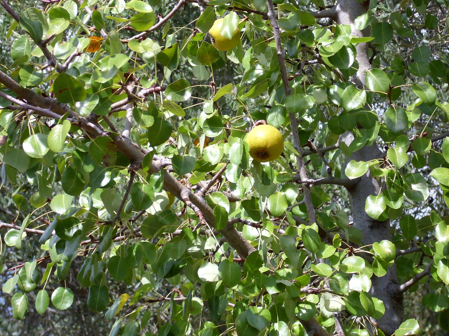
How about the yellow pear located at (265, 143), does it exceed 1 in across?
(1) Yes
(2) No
1

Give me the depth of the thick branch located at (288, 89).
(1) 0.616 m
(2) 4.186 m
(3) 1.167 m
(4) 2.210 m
3

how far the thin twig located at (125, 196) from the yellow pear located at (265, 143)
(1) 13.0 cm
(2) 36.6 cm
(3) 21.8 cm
3

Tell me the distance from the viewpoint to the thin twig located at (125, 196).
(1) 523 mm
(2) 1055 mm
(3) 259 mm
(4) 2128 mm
2

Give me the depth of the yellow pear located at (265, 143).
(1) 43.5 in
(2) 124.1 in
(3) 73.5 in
1

